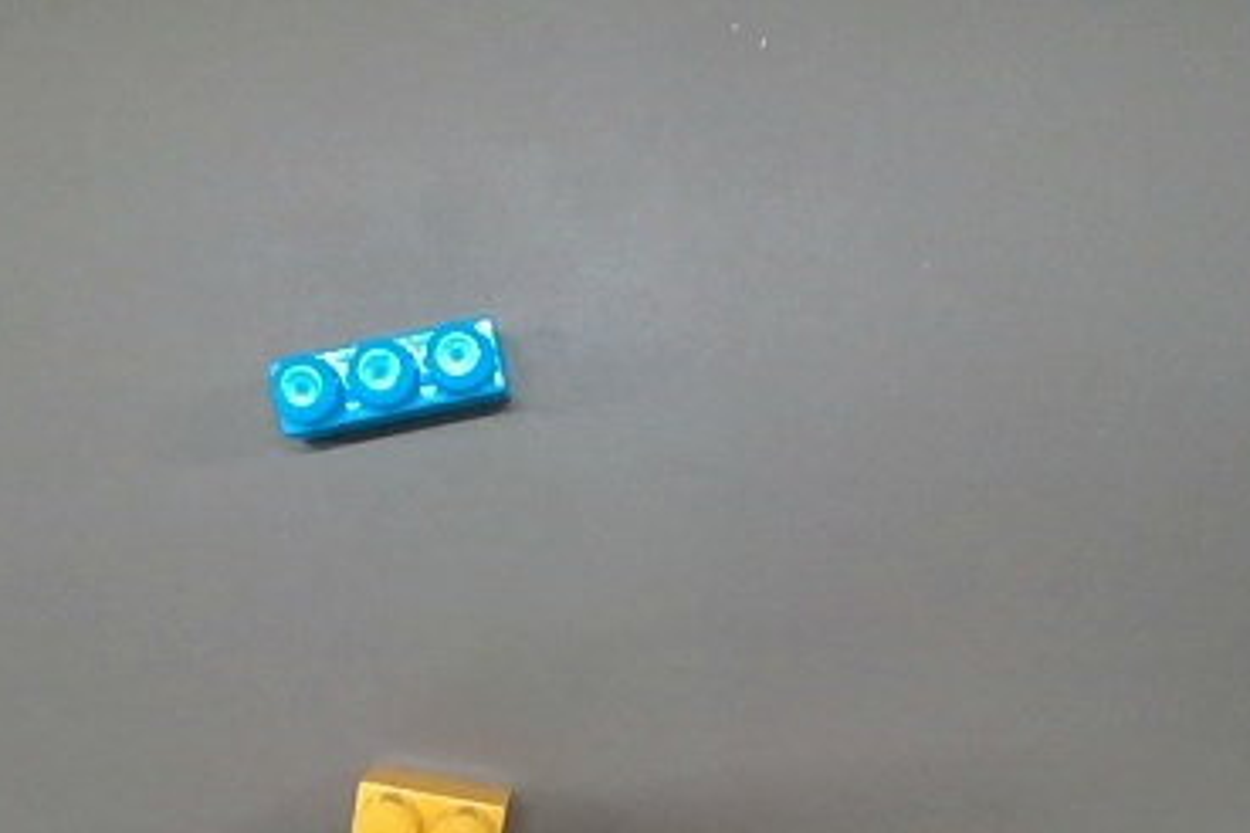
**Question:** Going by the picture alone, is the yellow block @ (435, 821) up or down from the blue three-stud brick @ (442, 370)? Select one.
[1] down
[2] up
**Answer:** 1

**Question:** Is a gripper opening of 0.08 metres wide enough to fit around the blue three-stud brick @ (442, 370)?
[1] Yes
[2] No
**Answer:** 1

